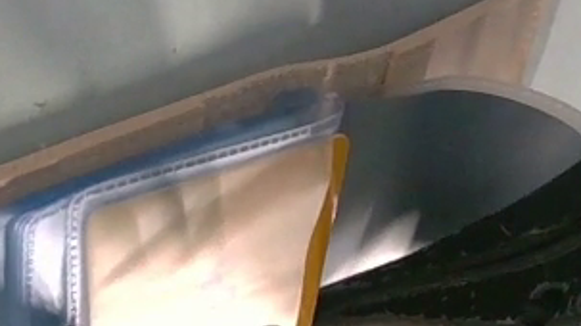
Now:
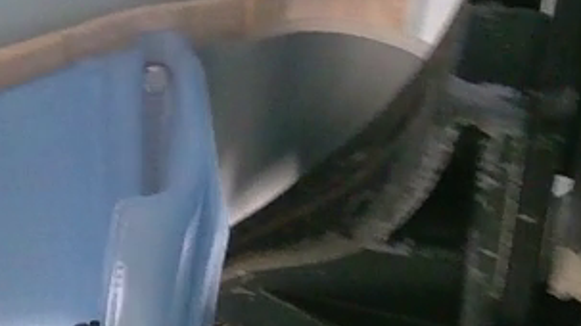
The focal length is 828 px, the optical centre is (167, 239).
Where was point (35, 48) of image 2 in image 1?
[182, 112]
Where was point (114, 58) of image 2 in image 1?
[255, 117]
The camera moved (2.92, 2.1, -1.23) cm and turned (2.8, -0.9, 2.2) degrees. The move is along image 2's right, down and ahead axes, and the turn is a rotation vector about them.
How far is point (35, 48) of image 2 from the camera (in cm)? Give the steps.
Same point in image 1: (182, 112)
Lens distortion: small
With the camera's turn undone = (182, 112) rotated by (-2.8, 0.9, -2.2) degrees = (191, 152)
Shift in x = 191 - 35 = 156 px
Pixels from centre = 191 - 167 = 24 px
Depth = (focal length * move right - pixels from centre * move ahead) / shift = (828 * 2.92 - 24 * (-1.23)) / 156 = (2417.76 - (-29.52)) / 156 = 2447.28 / 156 = 15.7 cm
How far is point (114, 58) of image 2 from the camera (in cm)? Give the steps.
Same point in image 1: (255, 117)
Lens distortion: small
With the camera's turn undone = (255, 117) rotated by (-2.8, 0.9, -2.2) degrees = (264, 154)
Shift in x = 264 - 114 = 150 px
Pixels from centre = 264 - 167 = 97 px
Depth = (focal length * move right - pixels from centre * move ahead) / shift = (828 * 2.92 - 97 * (-1.23)) / 150 = (2417.76 - (-119.31)) / 150 = 2537.07 / 150 = 16.9 cm
